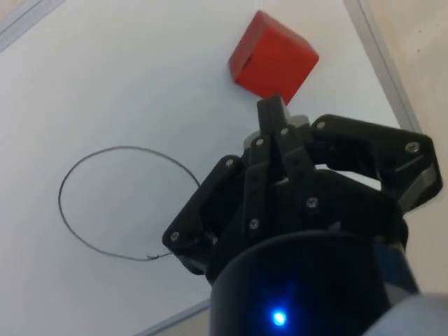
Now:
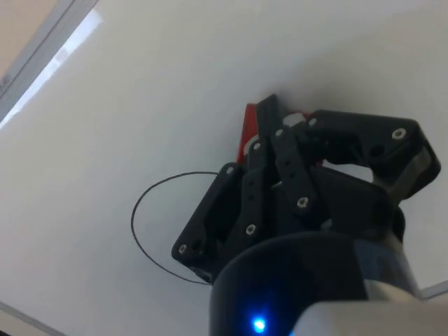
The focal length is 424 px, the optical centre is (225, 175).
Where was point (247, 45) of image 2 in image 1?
[178, 48]
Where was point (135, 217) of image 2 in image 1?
[64, 187]
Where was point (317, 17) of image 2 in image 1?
[228, 35]
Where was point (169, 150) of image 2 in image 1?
[106, 126]
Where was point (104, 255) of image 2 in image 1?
[27, 225]
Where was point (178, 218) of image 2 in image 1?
[103, 189]
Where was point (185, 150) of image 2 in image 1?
[119, 127]
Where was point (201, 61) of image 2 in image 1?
[142, 56]
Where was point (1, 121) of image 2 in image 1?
out of view
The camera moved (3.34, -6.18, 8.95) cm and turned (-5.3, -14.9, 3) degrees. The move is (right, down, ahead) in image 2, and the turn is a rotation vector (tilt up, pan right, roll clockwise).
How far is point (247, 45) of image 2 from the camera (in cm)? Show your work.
Match in image 1: (178, 48)
Lens distortion: small
With the camera's turn undone = (178, 48) rotated by (5.3, 14.9, -3) degrees = (281, 3)
Parallax in y = 3 − 45 = -42 px
Pixels from centre = 3 − 175 = -172 px
Depth = (focal length × move down − pixels from centre × move ahead) / parallax = (424 × (-6.18) − (-172) × 8.95) / (-42) = (-2620.32 − (-1539.4)) / (-42) = -1080.92 / (-42) = 25.7 cm
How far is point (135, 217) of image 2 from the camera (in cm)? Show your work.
Match in image 1: (64, 187)
Lens distortion: small
With the camera's turn undone = (64, 187) rotated by (5.3, 14.9, -3) degrees = (181, 153)
Parallax in y = 153 − 217 = -64 px
Pixels from centre = 153 − 175 = -22 px
Depth = (focal length × move down − pixels from centre × move ahead) / parallax = (424 × (-6.18) − (-22) × 8.95) / (-64) = (-2620.32 − (-196.9)) / (-64) = -2423.42 / (-64) = 37.9 cm
